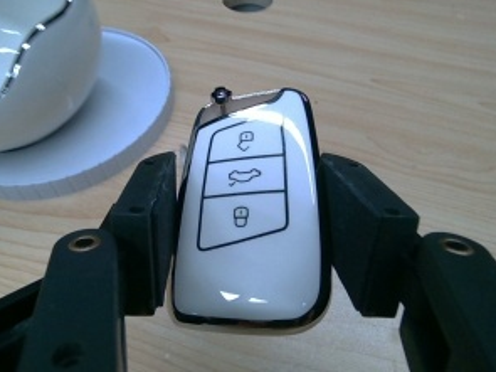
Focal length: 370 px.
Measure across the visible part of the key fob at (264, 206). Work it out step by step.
Real size ≈ 3.7 cm
Edge pixels: (180, 205), (317, 208)
Size in pixels = sqrt((317 - 180)^2 + (208 - 205)^2) = 137 px
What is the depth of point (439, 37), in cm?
31.2
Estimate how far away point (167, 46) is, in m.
0.32
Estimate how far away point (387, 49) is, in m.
0.30
